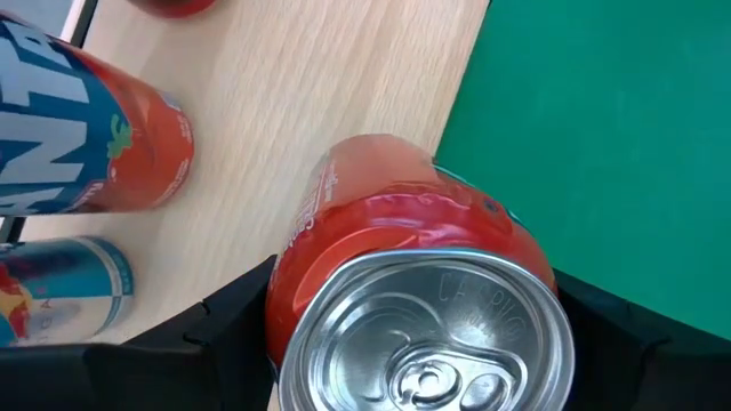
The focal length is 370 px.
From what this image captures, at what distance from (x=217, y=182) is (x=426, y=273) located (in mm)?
151

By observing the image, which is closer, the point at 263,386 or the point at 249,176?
the point at 263,386

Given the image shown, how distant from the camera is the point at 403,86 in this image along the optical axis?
186mm

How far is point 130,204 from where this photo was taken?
15.9 centimetres

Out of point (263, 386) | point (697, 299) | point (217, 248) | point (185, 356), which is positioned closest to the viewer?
point (185, 356)

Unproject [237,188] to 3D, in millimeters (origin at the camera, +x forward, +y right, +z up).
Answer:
(185, -66, 10)

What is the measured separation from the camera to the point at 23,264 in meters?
0.130

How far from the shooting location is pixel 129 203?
15.7 cm

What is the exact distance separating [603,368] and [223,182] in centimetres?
17.0

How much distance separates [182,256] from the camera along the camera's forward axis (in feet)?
0.605

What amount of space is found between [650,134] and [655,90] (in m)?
0.027

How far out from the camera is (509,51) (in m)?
0.229

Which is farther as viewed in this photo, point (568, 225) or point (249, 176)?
point (568, 225)

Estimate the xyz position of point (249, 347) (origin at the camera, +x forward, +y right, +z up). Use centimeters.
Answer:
(7.4, -2.4, -2.8)

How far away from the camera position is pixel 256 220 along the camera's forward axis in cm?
18.4

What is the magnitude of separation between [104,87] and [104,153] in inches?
0.90

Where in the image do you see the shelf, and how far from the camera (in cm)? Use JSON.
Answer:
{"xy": [342, 93], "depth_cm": 18.5}

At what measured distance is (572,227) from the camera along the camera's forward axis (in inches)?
8.92
